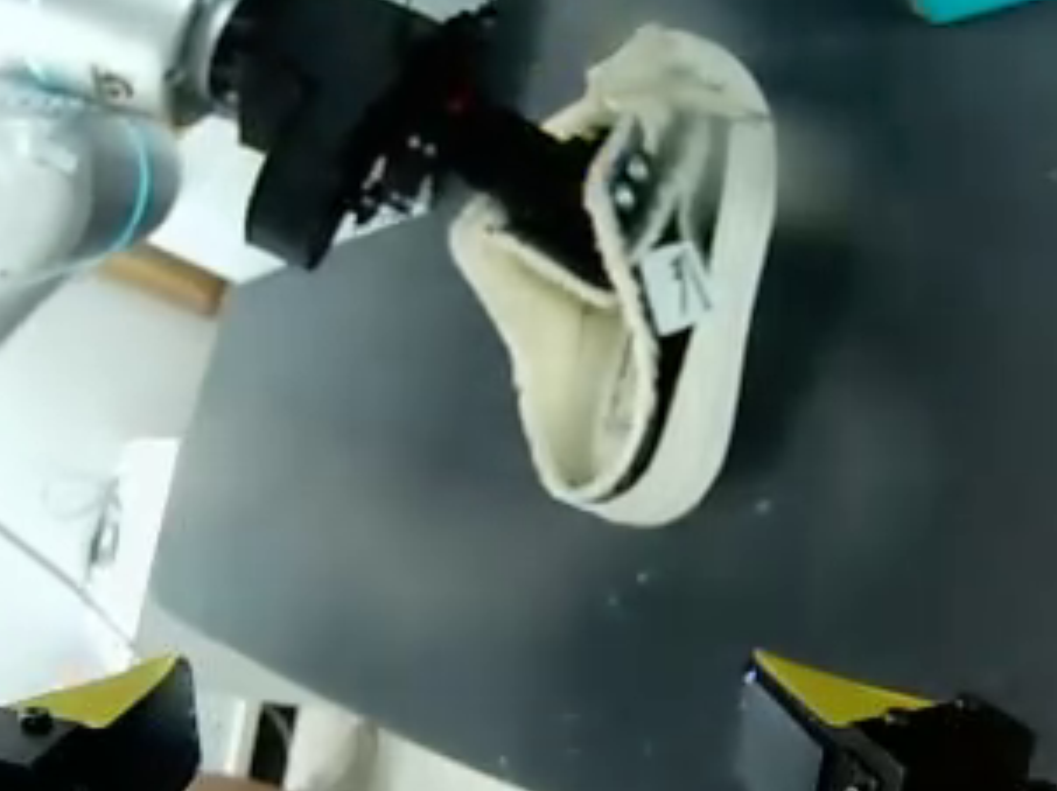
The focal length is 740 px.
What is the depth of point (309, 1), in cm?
25.7
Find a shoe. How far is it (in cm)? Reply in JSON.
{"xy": [684, 288], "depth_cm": 29.2}
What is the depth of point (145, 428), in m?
1.55
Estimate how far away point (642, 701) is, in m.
0.30
